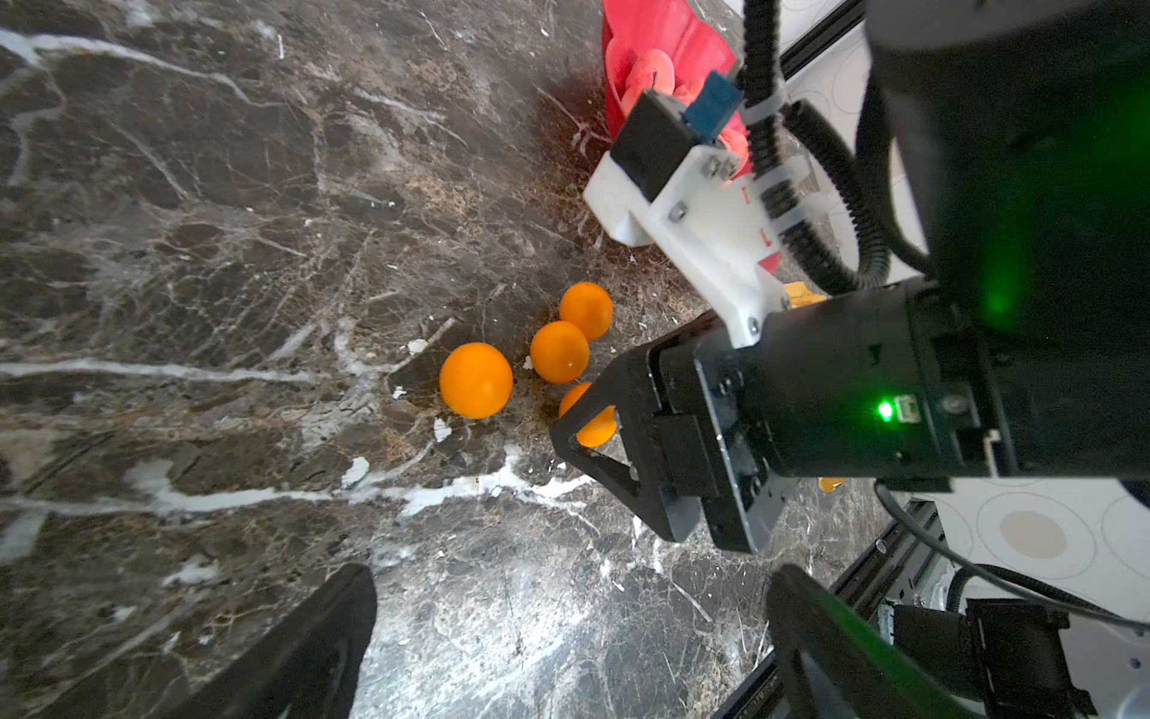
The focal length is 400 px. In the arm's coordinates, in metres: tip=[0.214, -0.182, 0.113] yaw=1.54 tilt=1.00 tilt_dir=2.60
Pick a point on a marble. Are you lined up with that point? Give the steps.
Marble: at (293, 205)
Spot straight below the gripper: (422, 555)
Error right in the image ≈ -0.074 m
Error up in the image ≈ 0.135 m
Image right, in the arm's axes = (cos(yaw), sin(yaw)) = (cos(1.54), sin(1.54)) = (0.031, 1.000)
Image up, in the arm's axes = (-sin(yaw), cos(yaw)) = (-1.000, 0.031)
Move = error right * image right + error up * image up = -0.074 * (0.031, 1.000) + 0.135 * (-1.000, 0.031) = (-0.137, -0.070) m
Target = tip + move = (0.214, -0.182) + (-0.137, -0.070) = (0.077, -0.252) m
Length of the move = sqrt((-0.137)^2 + (-0.070)^2) = 0.154 m
Lined up (within 0.02 m)? 0.154 >= 0.02, so no
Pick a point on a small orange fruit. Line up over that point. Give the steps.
Small orange fruit: at (477, 370)
Spot straight below the gripper: (422, 555)
Error right in the image ≈ 0.005 m
Error up in the image ≈ 0.072 m
Image right, in the arm's axes = (cos(yaw), sin(yaw)) = (cos(1.54), sin(1.54)) = (0.031, 1.000)
Image up, in the arm's axes = (-sin(yaw), cos(yaw)) = (-1.000, 0.031)
Move = error right * image right + error up * image up = 0.005 * (0.031, 1.000) + 0.072 * (-1.000, 0.031) = (-0.072, 0.007) m
Target = tip + move = (0.214, -0.182) + (-0.072, 0.007) = (0.142, -0.175) m
Length of the move = sqrt((-0.072)^2 + 0.007^2) = 0.072 m
Lined up to begin with (within 0.02 m)? 0.072 >= 0.02, so no
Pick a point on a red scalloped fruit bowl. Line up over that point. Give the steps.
Red scalloped fruit bowl: at (644, 26)
Spot straight below the gripper: (422, 555)
Error right in the image ≈ 0.129 m
Error up in the image ≈ 0.390 m
Image right, in the arm's axes = (cos(yaw), sin(yaw)) = (cos(1.54), sin(1.54)) = (0.031, 1.000)
Image up, in the arm's axes = (-sin(yaw), cos(yaw)) = (-1.000, 0.031)
Move = error right * image right + error up * image up = 0.129 * (0.031, 1.000) + 0.390 * (-1.000, 0.031) = (-0.386, 0.141) m
Target = tip + move = (0.214, -0.182) + (-0.386, 0.141) = (-0.172, -0.041) m
Length of the move = sqrt((-0.386)^2 + 0.141^2) = 0.411 m
Lined up to begin with (within 0.02 m)? 0.411 >= 0.02, so no
